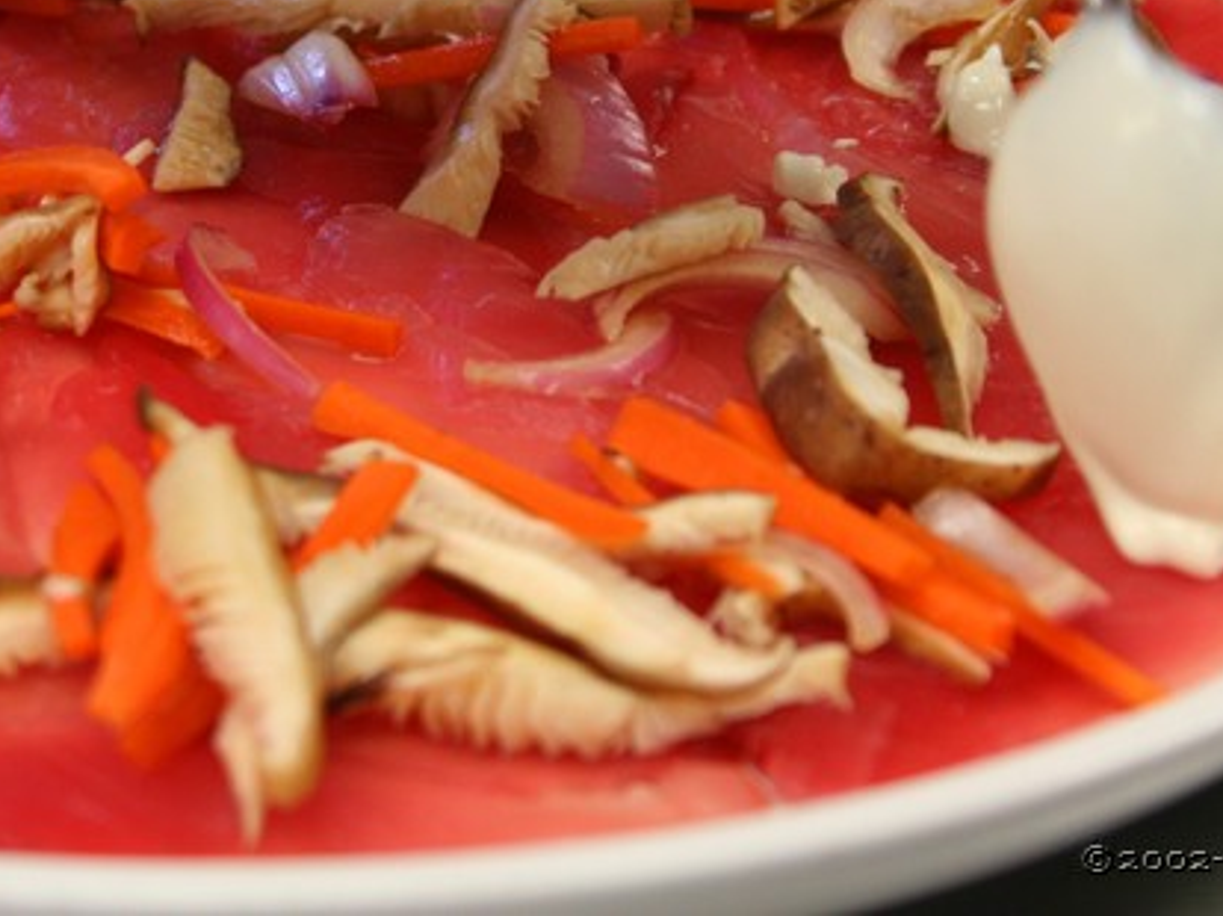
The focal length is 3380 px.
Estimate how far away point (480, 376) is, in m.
0.418
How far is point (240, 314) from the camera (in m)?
0.422
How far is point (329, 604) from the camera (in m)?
0.359
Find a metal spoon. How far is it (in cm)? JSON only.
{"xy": [1144, 255], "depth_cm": 36.6}
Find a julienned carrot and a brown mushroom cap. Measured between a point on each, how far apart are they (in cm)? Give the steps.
Julienned carrot: pixel (807, 515), depth ≈ 38.5 cm
Brown mushroom cap: pixel (867, 409), depth ≈ 39.3 cm
Gap across the image ≈ 1.4 cm
Depth gap = 39.3 − 38.5 = 0.8 cm
Total distance = √(gap across the image² + depth gap²) = √(1.4² + 0.8²) = 1.6 cm
